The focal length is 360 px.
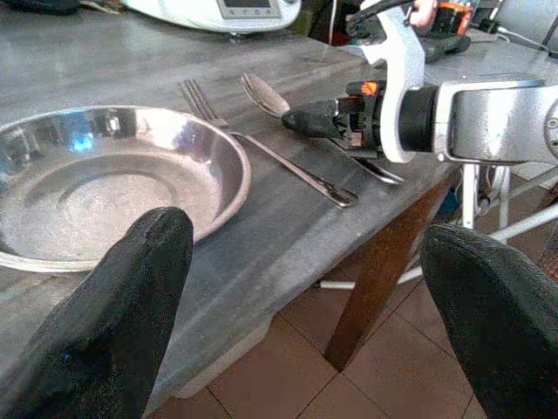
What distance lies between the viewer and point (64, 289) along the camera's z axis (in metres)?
0.163

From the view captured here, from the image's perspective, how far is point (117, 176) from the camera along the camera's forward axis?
0.229 m

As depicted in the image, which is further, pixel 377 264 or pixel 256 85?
pixel 377 264

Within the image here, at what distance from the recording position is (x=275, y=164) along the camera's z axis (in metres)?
0.268

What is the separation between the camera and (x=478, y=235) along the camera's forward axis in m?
0.086

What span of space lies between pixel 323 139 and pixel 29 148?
0.212 metres

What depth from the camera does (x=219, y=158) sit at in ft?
0.813

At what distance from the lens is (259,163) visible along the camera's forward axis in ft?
0.872

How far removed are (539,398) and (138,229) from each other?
0.275 feet

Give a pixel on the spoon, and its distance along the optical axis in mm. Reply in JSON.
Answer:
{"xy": [261, 92], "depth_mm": 348}

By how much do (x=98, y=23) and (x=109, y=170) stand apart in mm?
385

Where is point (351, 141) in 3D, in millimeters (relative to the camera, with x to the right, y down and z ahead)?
(54, -52, 276)

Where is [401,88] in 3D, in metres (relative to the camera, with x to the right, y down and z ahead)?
(0.079, -0.079, 0.234)

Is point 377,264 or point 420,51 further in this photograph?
point 377,264

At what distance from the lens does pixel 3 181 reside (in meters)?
0.188

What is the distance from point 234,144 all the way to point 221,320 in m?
0.124

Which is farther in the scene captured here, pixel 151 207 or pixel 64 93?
pixel 64 93

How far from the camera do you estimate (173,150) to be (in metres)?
0.250
